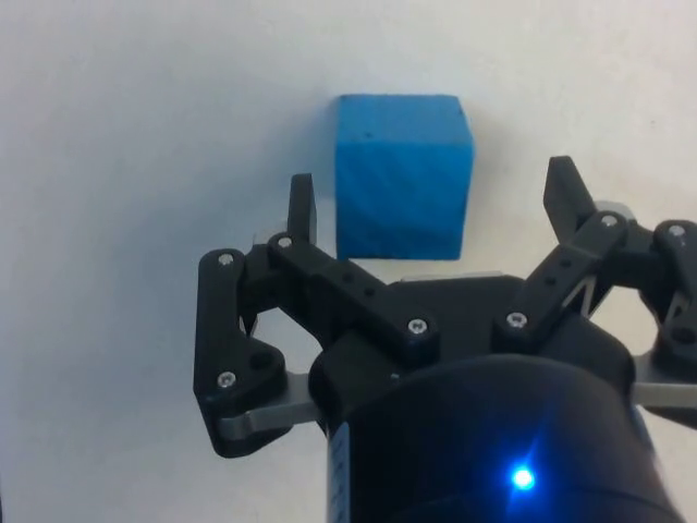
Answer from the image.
Query: Hey, how wide's the blue cube in mm? Number only.
Result: 48
